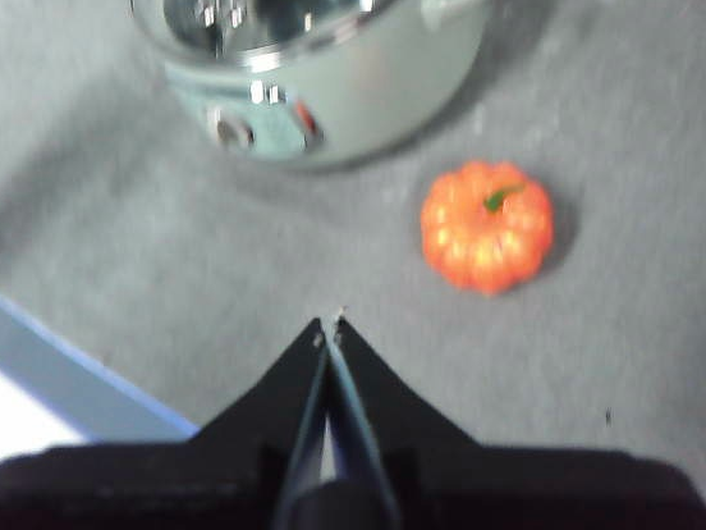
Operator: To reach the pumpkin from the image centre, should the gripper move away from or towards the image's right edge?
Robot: towards
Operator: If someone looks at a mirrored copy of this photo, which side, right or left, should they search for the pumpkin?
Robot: left
